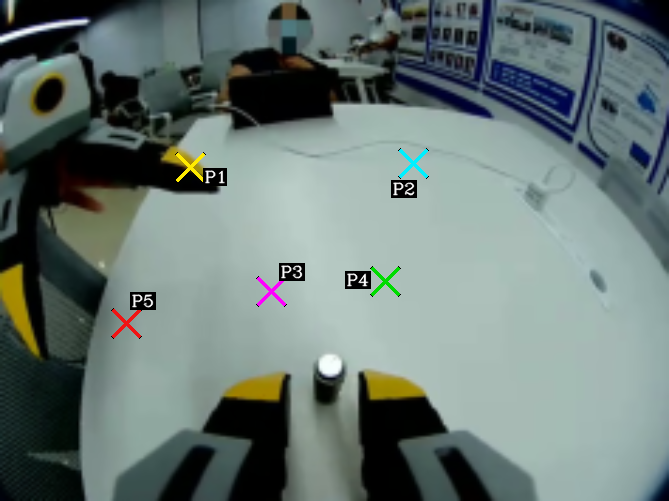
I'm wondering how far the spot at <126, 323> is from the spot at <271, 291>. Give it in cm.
13.7
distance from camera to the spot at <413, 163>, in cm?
38.3
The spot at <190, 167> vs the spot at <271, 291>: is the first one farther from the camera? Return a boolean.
False
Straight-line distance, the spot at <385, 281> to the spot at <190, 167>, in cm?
17.6
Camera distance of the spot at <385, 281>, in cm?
21.7
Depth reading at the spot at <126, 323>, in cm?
16.6
